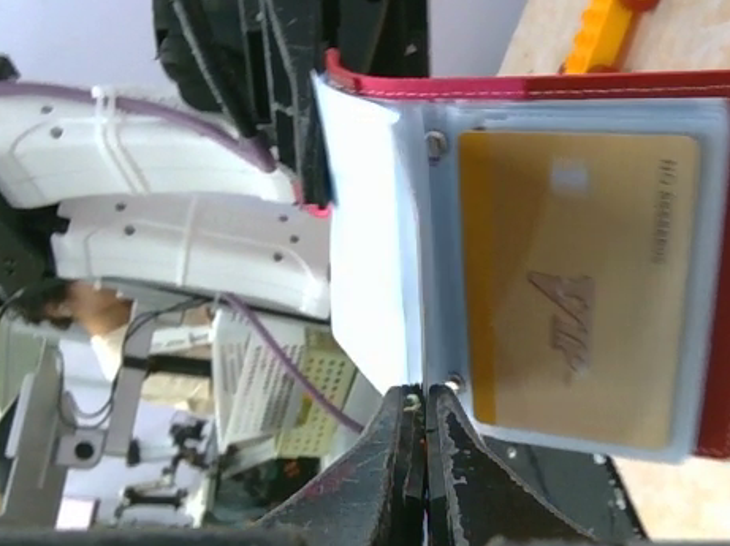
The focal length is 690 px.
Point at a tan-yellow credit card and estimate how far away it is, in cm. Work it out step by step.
Location: (574, 197)
Edge pixels: (465, 287), (684, 292)
Size in the image = sqrt((684 - 465)^2 + (292 - 287)^2) = 219 px
Physical size: about 5.3 cm
Distance = focal length * physical size / size in the image = 690 * 5.3 / 219 = 16.7 cm
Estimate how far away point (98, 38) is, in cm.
68.6
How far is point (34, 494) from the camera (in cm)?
71.1
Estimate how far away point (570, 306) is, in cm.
17.1
